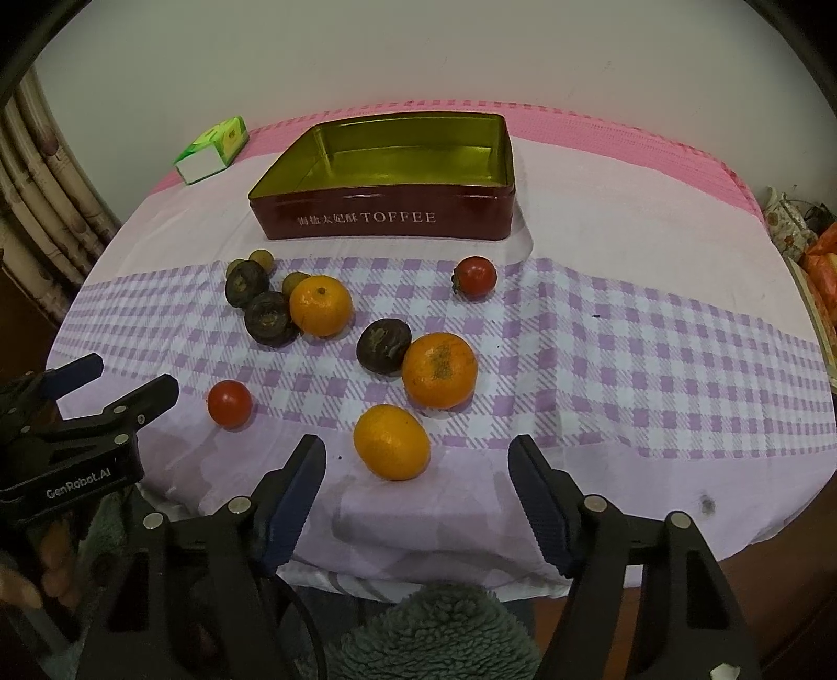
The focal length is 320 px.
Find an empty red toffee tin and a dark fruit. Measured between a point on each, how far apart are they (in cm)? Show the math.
Empty red toffee tin: pixel (386, 220), depth ~ 24.6 cm
Dark fruit: pixel (383, 346), depth ~ 18.4 cm
Gap in the image plane ~ 10.4 cm
Depth gap = 24.6 - 18.4 = 6.2 cm
Distance = sqrt(gap in the image plane**2 + depth gap**2) = sqrt(10.4**2 + 6.2**2) = 12.1 cm
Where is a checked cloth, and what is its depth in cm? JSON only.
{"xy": [628, 340], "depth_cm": 19.3}
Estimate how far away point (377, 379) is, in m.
0.199
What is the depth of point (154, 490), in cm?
17.0
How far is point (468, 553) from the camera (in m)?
0.128
